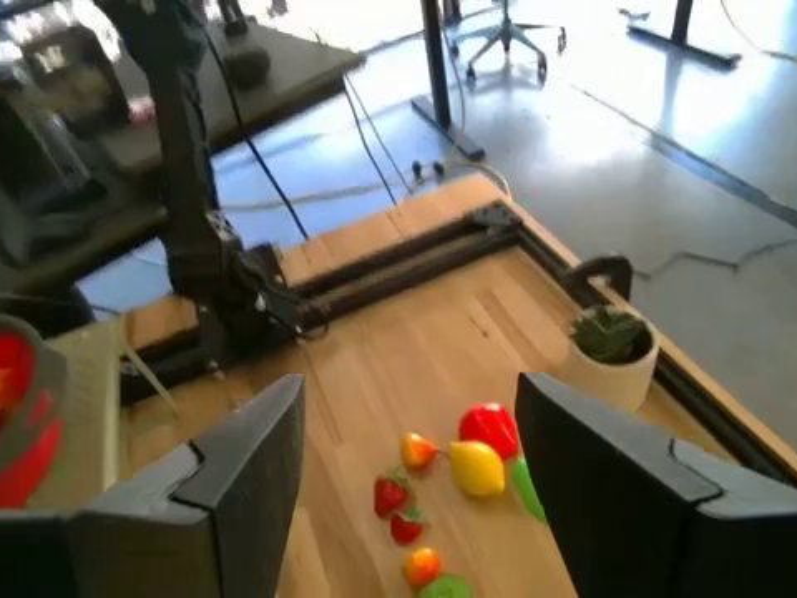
> find the forward offset of the fruit seen at column 467, row 462 from the fingertips along the gripper's axis
Use cm.
About 29.7 centimeters
> Which way and how far, horizontally and vertically, to line the fingers up with the fruit seen at column 467, row 462? Use cm.
Right by 7.6 centimeters, down by 24.4 centimeters
